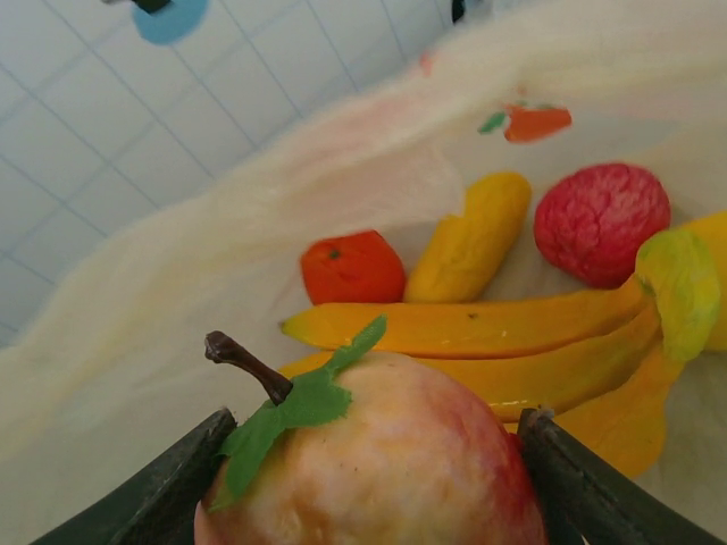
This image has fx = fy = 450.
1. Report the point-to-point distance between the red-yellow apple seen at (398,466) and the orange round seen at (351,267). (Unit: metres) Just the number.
0.237
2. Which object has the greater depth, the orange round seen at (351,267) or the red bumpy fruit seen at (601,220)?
orange round
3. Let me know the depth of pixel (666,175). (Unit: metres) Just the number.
0.297
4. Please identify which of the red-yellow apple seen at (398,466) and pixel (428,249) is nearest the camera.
red-yellow apple seen at (398,466)
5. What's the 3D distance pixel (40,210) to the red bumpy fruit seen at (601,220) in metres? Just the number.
0.521
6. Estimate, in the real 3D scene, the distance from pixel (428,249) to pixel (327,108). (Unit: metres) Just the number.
0.360
